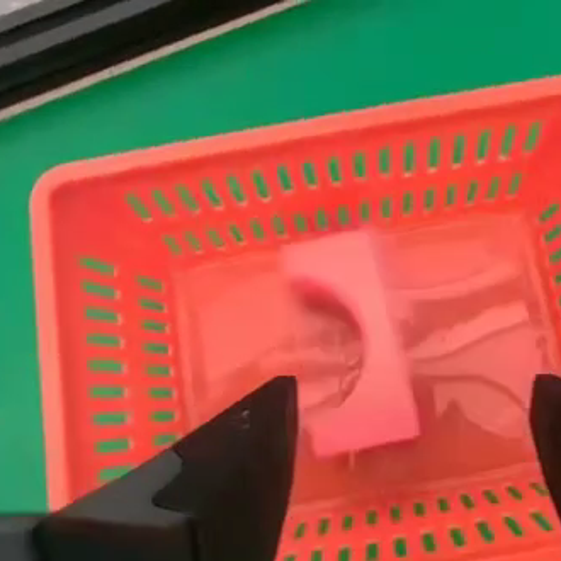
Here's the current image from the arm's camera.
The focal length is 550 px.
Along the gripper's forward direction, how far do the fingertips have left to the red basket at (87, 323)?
4.0 cm
